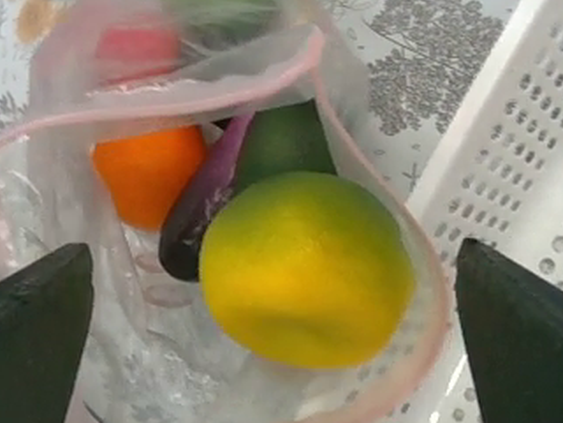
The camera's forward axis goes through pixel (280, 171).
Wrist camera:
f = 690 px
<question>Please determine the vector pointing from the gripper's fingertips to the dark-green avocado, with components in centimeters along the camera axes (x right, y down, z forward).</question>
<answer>(0.4, -3.5, 18.6)</answer>
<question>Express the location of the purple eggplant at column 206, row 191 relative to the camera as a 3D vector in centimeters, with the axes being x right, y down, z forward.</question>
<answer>(-4.0, 1.1, 37.6)</answer>
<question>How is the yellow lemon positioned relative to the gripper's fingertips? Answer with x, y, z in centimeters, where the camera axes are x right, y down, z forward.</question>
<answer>(0.9, 1.2, 6.5)</answer>
